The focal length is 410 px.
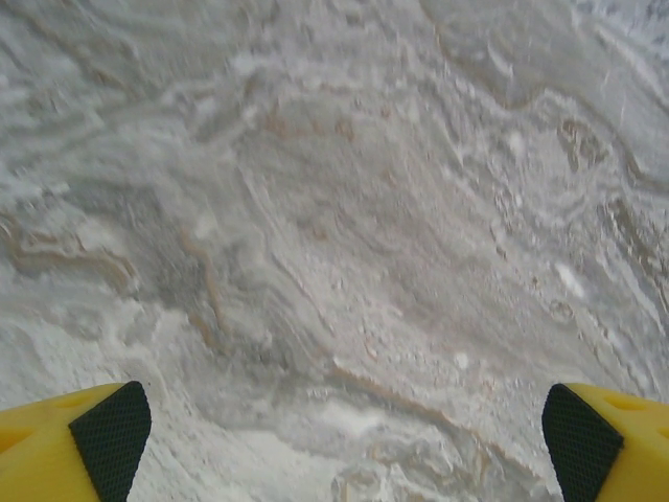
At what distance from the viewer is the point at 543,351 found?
0.28 meters

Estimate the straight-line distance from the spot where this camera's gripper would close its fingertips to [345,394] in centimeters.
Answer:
14.9

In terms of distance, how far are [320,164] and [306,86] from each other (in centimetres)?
5.5

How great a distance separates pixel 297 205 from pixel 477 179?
0.14 meters

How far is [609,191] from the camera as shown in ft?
1.11

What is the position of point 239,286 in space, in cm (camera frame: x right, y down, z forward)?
(-5.5, 1.9, 22.7)

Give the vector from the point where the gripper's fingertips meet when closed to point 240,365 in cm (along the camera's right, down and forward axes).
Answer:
(-5.4, 2.6, 12.6)

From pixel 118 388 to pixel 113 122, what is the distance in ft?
0.62

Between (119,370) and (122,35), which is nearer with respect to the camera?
(119,370)

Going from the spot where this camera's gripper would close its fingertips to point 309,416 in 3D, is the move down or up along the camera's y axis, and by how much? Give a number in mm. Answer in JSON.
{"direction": "down", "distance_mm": 56}

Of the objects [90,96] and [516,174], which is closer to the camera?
[90,96]

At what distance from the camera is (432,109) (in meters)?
0.30

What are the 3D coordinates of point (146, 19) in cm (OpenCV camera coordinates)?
(-11.4, -13.8, 24.0)

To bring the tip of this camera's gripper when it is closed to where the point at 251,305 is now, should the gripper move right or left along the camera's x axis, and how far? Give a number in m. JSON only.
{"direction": "left", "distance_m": 0.050}

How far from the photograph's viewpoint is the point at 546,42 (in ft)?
1.15

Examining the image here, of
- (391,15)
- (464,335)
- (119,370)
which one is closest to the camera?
(119,370)

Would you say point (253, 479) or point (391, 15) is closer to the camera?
point (253, 479)

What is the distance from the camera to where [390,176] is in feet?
0.90

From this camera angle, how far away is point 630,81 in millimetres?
377

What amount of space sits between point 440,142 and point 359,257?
10.8 cm

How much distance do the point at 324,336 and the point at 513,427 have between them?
0.14m

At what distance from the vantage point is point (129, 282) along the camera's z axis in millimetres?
210

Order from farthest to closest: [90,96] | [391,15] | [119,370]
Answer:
[391,15], [90,96], [119,370]

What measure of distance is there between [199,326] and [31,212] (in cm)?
10.0

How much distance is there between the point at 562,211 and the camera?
317 mm

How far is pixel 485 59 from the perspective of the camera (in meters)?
0.32

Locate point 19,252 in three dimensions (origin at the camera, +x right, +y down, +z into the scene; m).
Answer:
(-0.156, 0.000, 0.197)
